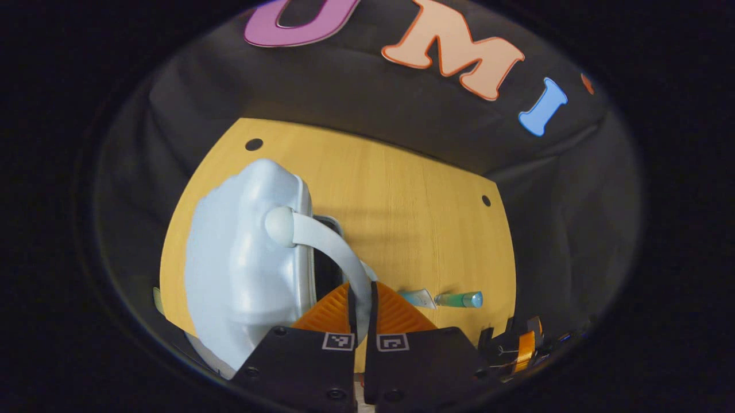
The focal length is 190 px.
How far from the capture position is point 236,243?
10.3cm

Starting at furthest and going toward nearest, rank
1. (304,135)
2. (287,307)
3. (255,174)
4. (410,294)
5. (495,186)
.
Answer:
(495,186), (304,135), (410,294), (255,174), (287,307)

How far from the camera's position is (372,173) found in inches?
18.85

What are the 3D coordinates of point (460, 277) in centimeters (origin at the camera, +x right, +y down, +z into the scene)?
(24.7, 20.3, 41.7)

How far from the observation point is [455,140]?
0.460 m

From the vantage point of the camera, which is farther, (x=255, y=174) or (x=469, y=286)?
(x=469, y=286)

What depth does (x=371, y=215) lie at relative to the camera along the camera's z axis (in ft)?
1.389

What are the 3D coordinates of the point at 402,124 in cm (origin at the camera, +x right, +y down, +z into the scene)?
(9.3, -26.5, 44.2)

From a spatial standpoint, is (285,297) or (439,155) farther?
(439,155)

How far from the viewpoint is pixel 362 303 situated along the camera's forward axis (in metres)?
0.114

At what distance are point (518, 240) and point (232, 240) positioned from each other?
0.946 meters

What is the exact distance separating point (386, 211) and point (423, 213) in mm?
108

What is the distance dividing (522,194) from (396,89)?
0.698 m

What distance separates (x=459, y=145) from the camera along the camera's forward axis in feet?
1.565

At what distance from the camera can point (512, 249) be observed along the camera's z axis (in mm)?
535

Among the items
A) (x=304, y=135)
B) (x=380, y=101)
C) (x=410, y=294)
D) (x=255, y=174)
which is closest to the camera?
(x=255, y=174)

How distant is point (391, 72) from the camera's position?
285 millimetres

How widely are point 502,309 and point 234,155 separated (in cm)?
99.0

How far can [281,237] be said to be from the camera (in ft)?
0.360

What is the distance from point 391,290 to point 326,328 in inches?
2.31

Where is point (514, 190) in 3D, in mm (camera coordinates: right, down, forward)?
(643, -101, 617)

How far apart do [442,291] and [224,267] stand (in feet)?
1.463
